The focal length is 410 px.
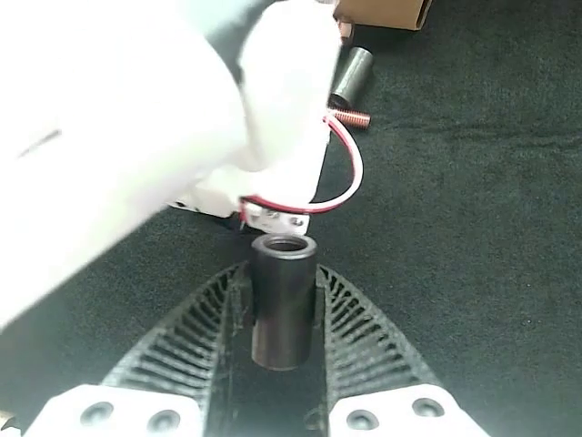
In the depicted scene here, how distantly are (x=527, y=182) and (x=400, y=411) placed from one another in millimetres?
212

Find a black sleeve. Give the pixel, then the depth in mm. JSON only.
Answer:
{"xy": [283, 309], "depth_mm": 121}

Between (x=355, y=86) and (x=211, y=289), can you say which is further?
(x=355, y=86)

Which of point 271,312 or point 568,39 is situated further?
point 568,39

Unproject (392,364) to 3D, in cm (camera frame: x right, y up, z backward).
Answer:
(2.2, -3.2, -8.8)

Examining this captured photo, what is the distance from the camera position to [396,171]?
0.25 m

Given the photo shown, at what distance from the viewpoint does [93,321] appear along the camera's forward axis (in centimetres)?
26.3

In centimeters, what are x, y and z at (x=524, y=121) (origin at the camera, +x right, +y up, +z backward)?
(14.1, 5.4, -24.9)

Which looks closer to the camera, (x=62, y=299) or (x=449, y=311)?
(x=449, y=311)

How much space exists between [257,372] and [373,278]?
8.7 centimetres

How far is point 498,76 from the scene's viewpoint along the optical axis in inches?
10.07

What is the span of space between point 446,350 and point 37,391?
0.25 metres

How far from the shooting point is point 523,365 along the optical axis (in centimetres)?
22.2

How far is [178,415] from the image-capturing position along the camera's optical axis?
0.240 ft

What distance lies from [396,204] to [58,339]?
0.23 metres

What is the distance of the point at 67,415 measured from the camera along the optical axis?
72 millimetres

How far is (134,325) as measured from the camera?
0.849 ft

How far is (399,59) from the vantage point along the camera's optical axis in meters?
0.27
